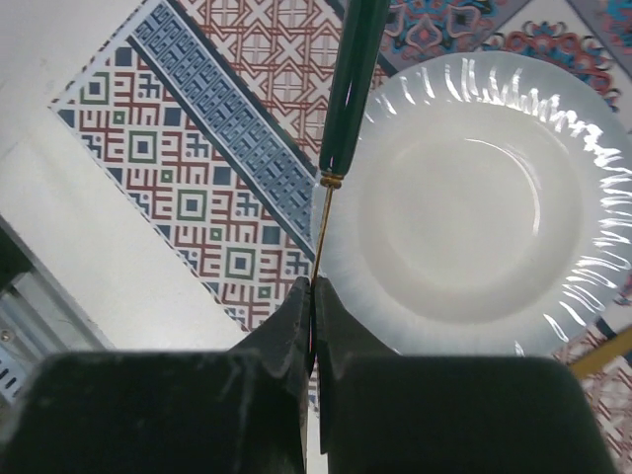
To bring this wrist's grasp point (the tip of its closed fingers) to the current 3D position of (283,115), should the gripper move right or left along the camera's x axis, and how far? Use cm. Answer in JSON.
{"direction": "left", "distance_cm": 2.4}

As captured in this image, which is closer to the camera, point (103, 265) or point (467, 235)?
point (467, 235)

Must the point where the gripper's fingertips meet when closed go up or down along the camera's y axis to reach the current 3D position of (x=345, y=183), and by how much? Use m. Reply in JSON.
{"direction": "up", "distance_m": 0.056}

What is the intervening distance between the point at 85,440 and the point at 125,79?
0.340 meters

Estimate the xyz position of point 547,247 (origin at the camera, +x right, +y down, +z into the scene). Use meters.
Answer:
(0.161, 0.005, 0.267)

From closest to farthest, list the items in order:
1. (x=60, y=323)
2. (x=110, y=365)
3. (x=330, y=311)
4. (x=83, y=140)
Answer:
(x=110, y=365)
(x=330, y=311)
(x=83, y=140)
(x=60, y=323)

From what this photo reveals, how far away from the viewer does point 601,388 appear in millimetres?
291

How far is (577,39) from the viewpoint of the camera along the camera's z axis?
263 millimetres

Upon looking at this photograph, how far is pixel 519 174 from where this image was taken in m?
0.269

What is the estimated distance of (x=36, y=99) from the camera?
12.53 inches

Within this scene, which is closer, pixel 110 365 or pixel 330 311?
pixel 110 365

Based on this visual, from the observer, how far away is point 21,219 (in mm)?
335

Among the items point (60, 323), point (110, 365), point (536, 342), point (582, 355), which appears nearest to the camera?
point (110, 365)

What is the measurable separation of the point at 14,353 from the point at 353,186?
0.352m

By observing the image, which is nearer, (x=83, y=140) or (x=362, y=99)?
(x=362, y=99)

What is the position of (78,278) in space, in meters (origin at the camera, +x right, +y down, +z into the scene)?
(-0.211, 0.035, 0.336)

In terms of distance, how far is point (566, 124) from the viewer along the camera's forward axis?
23.9 centimetres

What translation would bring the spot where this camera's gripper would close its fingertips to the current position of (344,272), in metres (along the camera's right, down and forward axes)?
(0.020, 0.005, 0.117)

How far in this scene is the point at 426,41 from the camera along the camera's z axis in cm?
27.5

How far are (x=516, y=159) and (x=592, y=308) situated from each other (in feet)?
0.360

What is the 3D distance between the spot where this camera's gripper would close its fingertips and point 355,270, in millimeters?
121

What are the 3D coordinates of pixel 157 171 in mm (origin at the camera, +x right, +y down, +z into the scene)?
(-130, -56, 312)

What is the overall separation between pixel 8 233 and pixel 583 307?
0.460 m

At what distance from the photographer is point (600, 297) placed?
0.245m

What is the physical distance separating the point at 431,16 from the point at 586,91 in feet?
0.378

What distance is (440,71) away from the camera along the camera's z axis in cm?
24.1

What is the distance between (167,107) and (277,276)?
0.529 ft
